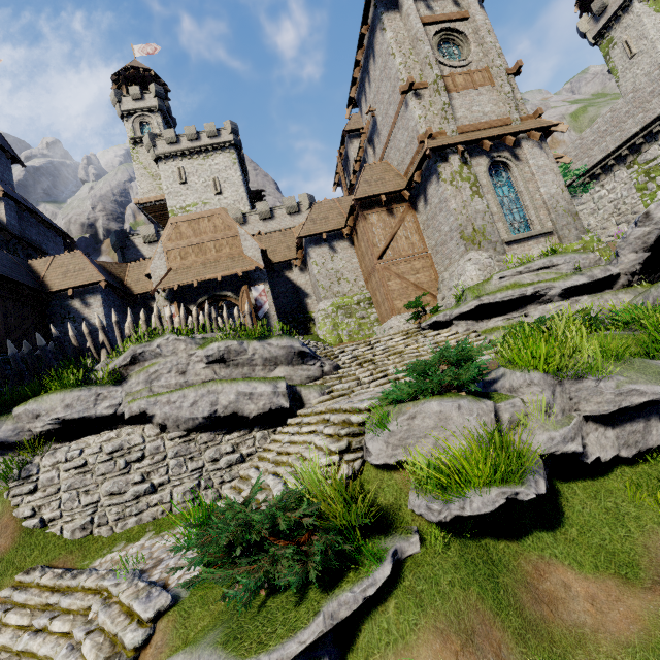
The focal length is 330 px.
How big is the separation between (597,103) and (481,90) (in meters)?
84.0

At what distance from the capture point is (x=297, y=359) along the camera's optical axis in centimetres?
1180

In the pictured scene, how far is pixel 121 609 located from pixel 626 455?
8.90m

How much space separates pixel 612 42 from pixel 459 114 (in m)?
45.6

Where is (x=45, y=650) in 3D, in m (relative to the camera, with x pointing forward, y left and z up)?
(5.67, 4.88, -5.50)

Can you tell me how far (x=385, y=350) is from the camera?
13.6 metres

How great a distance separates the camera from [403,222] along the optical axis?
706 inches

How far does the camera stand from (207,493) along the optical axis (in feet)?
31.8

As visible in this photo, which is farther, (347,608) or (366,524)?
(366,524)

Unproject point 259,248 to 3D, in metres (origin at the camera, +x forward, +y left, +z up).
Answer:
(19.97, 4.27, 4.96)

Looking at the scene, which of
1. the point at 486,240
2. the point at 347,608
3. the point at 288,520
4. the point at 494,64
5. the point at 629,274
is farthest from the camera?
the point at 494,64

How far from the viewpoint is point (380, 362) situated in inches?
496

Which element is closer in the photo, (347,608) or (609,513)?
(347,608)

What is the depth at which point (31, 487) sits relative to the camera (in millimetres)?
8891

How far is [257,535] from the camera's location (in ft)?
14.2

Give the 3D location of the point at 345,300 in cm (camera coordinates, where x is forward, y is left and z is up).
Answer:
(1958, -95, 174)

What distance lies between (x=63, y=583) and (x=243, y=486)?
405 cm

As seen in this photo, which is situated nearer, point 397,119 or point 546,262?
point 546,262

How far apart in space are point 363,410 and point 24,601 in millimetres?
8309

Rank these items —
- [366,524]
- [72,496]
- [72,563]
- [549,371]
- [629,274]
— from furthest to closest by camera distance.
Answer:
[629,274] → [72,496] → [72,563] → [549,371] → [366,524]

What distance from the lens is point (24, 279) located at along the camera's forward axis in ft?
55.6

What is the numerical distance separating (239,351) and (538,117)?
18.2 m

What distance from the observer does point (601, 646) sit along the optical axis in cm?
390
